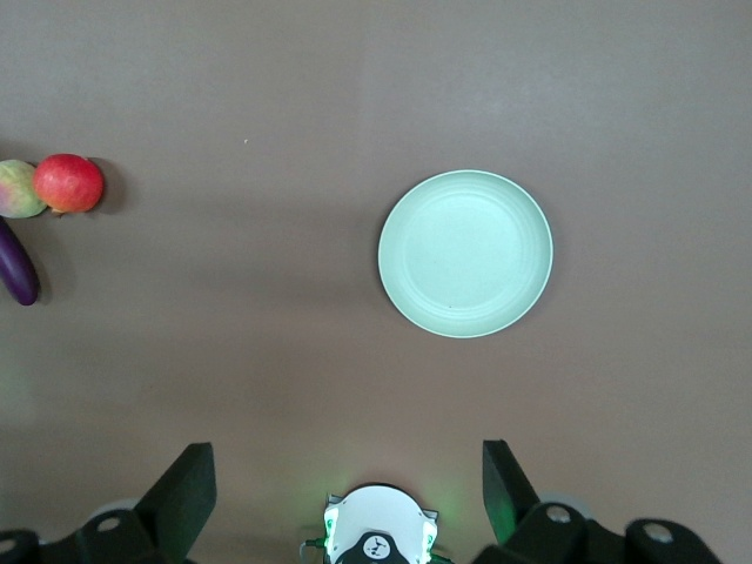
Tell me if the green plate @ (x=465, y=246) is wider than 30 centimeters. No
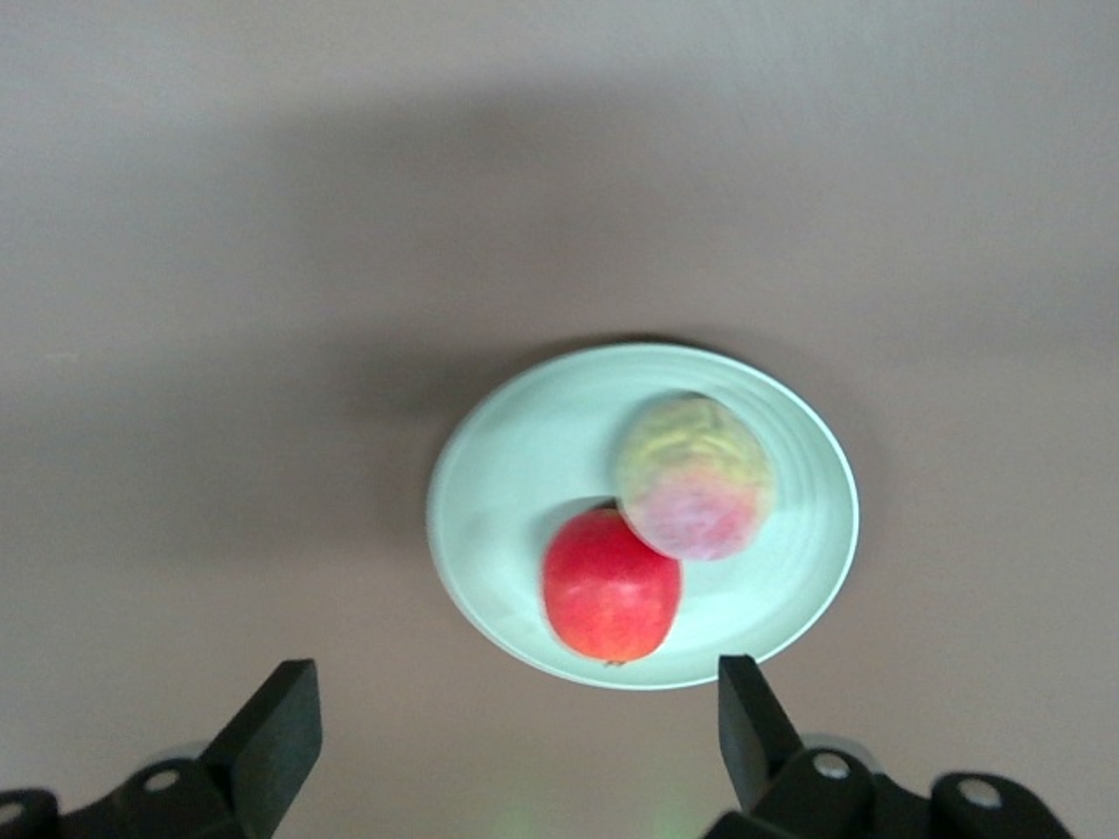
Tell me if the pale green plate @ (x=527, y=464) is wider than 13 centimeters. Yes
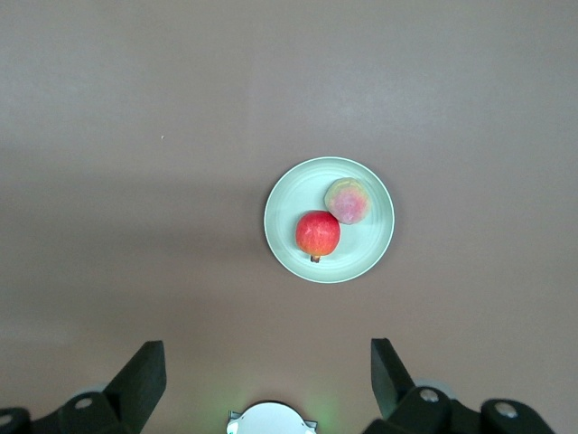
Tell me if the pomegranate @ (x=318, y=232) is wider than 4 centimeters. Yes
